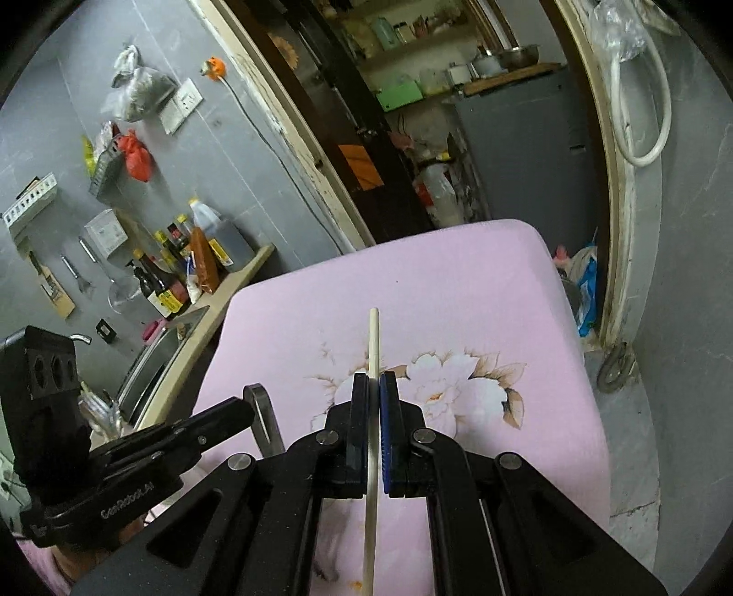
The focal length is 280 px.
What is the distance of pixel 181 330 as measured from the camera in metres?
0.550

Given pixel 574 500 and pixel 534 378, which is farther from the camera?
pixel 534 378

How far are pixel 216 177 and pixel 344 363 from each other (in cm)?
67.3

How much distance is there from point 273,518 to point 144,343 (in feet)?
3.633

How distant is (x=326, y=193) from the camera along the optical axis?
640 mm

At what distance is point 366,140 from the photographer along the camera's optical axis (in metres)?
1.187

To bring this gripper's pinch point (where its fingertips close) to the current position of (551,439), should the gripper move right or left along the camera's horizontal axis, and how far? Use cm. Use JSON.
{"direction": "right", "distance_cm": 12.0}

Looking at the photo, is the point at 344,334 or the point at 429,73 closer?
the point at 344,334

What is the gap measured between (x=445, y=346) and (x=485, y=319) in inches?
1.77

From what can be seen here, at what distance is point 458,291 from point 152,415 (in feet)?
1.935

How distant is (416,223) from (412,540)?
1460 mm

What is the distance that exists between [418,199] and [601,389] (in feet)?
4.070

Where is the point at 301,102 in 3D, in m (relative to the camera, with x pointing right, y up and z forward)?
(-0.165, 0.512, 0.544)

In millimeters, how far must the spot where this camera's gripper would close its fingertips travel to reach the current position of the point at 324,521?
135

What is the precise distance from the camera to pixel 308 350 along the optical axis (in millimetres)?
339

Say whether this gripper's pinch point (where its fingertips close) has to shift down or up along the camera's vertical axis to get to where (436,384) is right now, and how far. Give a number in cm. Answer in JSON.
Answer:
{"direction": "down", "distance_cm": 2.6}

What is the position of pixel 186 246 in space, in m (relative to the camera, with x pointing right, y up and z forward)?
(-0.606, 0.209, 0.780)

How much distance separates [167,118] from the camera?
0.494 metres

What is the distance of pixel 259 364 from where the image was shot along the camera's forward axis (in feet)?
1.183

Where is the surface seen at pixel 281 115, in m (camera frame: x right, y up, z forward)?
(-0.198, 0.442, 0.510)

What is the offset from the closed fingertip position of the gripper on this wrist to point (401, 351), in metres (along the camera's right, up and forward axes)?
(0.031, -0.004, 0.143)

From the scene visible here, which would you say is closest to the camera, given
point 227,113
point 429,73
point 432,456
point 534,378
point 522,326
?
point 432,456

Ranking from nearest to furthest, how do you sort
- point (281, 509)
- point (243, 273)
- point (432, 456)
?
point (281, 509) → point (432, 456) → point (243, 273)

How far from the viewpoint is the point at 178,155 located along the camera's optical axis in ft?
1.935

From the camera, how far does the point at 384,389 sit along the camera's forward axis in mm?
108

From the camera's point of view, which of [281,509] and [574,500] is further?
[574,500]

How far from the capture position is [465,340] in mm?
242
